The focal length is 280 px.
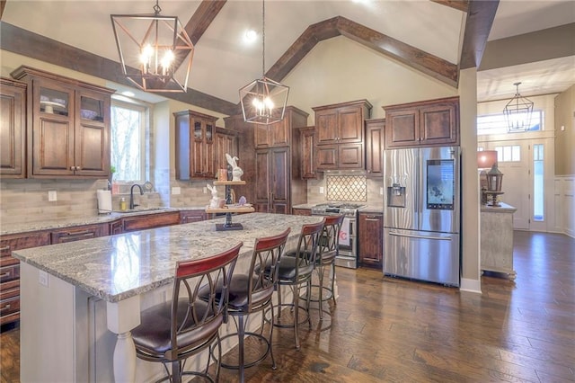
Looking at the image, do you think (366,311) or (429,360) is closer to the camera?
(429,360)

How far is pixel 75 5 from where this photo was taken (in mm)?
3197

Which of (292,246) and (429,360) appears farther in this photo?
(292,246)

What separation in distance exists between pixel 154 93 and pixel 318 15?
3087mm

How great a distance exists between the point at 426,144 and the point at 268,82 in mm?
2645

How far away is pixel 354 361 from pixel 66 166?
3600mm

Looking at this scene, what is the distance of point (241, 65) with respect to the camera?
17.3 ft

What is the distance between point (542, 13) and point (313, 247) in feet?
12.8

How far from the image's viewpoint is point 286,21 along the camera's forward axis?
487cm

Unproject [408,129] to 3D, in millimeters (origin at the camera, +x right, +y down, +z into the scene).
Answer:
(1824, -943, 4297)

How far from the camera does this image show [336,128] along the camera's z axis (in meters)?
4.96

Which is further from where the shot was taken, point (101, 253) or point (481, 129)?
point (481, 129)

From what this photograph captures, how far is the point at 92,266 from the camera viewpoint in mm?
1511

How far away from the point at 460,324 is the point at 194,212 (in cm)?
379

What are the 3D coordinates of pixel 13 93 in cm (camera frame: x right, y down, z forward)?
(-275, -98, 286)

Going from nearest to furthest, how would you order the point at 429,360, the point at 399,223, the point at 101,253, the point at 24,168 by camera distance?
the point at 101,253
the point at 429,360
the point at 24,168
the point at 399,223

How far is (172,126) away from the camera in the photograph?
16.1ft

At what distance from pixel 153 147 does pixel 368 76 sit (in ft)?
13.3

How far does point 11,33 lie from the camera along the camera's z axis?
3.06m

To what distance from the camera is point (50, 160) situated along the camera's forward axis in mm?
3139

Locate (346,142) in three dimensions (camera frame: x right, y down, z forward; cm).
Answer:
(101, -84, 489)

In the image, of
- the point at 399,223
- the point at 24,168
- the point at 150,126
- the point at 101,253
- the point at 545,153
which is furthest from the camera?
the point at 545,153

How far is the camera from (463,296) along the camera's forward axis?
3455 millimetres
